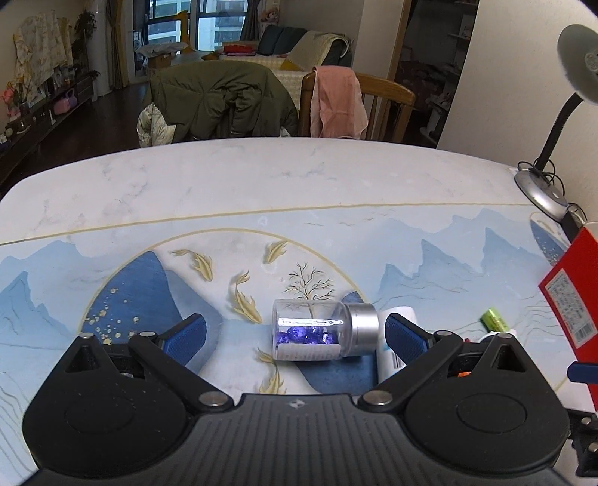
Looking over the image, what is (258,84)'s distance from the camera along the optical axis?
0.861 meters

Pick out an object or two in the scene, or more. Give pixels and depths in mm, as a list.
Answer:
- vial (321, 329): 168 mm
- mat (336, 232): 282 mm

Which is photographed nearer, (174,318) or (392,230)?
(174,318)

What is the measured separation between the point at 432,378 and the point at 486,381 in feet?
0.056

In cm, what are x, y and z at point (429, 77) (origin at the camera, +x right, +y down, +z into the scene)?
(183.3, -236.5, 299.9)

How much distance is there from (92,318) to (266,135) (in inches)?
36.45

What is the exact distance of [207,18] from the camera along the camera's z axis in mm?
3004

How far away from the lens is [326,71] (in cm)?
79.6

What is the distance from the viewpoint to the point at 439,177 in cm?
40.4

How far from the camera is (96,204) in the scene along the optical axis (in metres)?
0.275

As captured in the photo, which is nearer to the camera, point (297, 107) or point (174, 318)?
point (174, 318)

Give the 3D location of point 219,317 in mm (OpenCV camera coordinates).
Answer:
(-58, 51, 203)

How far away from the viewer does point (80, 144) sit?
1.960 metres

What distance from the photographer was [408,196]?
1.144 feet

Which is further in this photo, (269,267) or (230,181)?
(230,181)

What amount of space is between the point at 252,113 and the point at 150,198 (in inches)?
30.04

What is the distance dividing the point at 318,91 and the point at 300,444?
97.1 centimetres

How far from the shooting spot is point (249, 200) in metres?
0.303
